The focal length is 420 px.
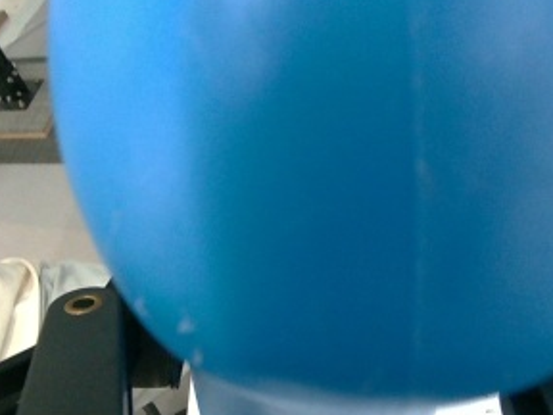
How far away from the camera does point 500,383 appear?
0.064 meters

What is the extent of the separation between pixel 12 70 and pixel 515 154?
176.8 cm

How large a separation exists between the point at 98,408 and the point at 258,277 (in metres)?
0.032

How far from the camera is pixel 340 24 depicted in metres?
0.044

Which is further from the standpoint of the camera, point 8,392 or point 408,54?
point 8,392

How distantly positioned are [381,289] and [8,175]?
1.543 meters

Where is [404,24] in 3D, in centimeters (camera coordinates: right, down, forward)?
(1.3, -1.9, 4.5)

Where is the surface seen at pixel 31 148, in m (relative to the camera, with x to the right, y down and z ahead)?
(-0.830, -0.199, 1.369)

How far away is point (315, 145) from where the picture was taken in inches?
1.86

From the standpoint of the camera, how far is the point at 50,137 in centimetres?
139.4

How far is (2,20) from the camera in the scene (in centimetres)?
187.6

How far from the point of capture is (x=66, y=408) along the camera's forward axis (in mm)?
59

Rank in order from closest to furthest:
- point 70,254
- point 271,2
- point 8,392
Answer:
point 271,2 < point 8,392 < point 70,254

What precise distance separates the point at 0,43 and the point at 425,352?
2.216 metres

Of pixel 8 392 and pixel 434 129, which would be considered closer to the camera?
pixel 434 129

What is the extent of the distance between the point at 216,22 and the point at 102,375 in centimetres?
5.6

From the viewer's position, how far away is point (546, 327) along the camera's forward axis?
0.196 ft

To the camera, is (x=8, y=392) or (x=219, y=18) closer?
(x=219, y=18)

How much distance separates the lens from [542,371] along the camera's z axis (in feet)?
0.214

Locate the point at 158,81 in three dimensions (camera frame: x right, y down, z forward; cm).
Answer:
(-1.4, -1.5, 4.8)

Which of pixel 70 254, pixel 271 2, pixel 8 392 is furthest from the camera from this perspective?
pixel 70 254

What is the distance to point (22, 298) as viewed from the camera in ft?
1.376
